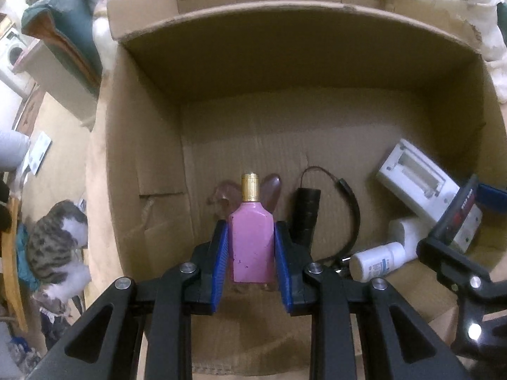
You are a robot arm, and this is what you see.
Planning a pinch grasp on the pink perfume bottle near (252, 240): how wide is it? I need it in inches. 0.9
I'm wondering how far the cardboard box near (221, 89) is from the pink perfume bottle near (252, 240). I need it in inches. 4.8
